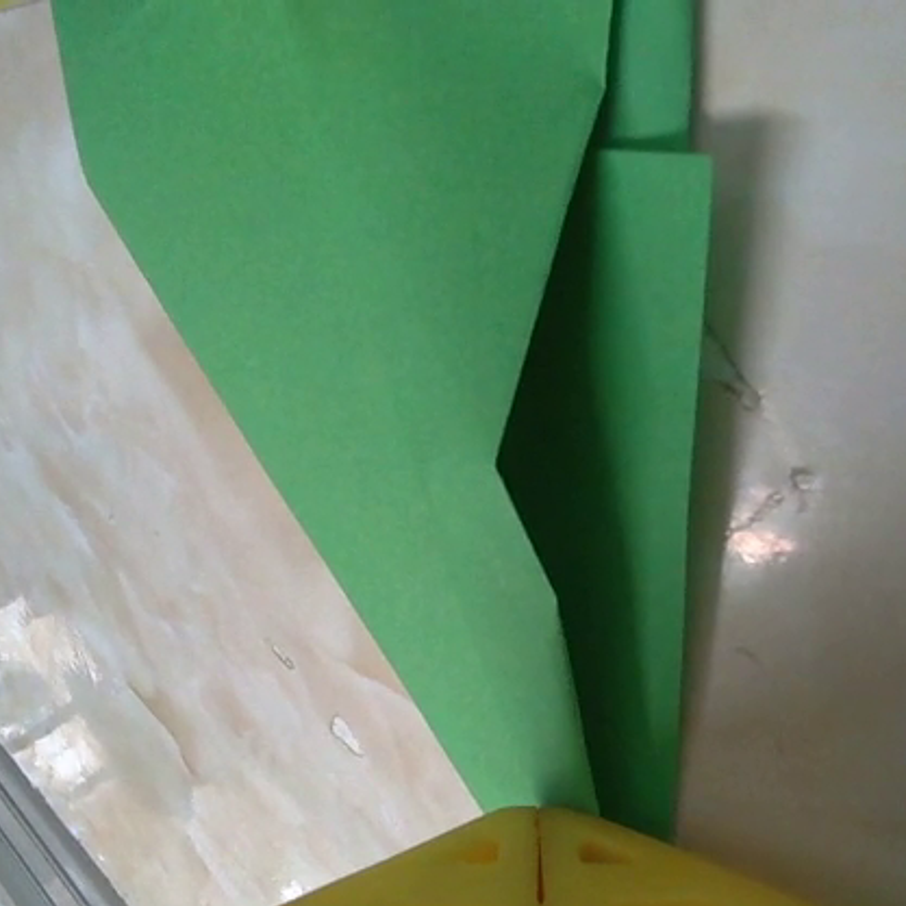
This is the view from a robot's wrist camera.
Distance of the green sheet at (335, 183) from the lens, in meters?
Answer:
0.083 m
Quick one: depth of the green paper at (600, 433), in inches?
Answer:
2.9 in
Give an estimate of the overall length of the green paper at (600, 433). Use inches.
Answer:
2.0 in
